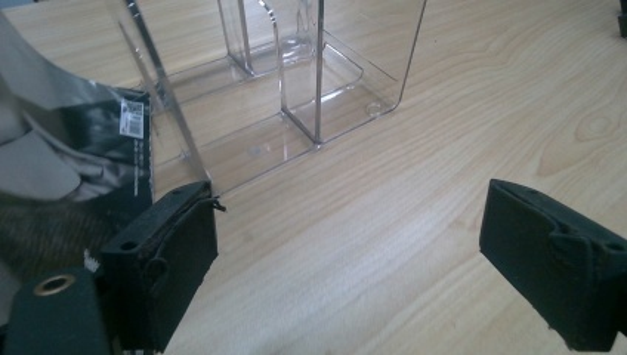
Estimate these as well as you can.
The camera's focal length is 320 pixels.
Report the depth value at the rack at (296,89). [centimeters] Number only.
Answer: 27.3
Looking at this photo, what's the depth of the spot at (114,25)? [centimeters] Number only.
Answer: 33.5
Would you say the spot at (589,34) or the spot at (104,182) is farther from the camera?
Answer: spot at (589,34)
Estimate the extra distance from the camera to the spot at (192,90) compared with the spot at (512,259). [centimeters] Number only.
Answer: 18.7
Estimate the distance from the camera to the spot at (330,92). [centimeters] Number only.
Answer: 27.1
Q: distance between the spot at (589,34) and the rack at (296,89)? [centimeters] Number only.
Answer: 32.8
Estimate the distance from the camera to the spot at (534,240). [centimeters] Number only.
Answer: 7.5
